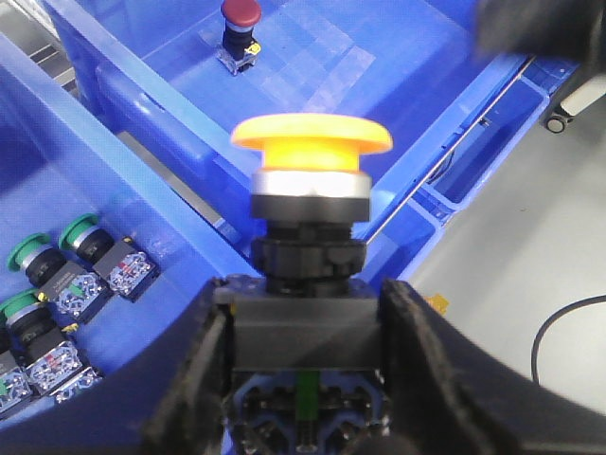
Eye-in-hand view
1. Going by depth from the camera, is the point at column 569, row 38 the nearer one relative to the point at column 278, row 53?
yes
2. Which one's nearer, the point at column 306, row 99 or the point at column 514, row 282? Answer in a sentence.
Comparing how far the point at column 306, row 99 and the point at column 514, row 282 are from the camera, the nearer is the point at column 306, row 99.
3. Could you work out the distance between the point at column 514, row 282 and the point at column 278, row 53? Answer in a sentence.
distance from the point at column 514, row 282 to the point at column 278, row 53 is roughly 1.048 m
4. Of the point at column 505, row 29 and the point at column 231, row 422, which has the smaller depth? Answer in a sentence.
Comparing the point at column 505, row 29 and the point at column 231, row 422, the smaller distance from the camera belongs to the point at column 231, row 422.
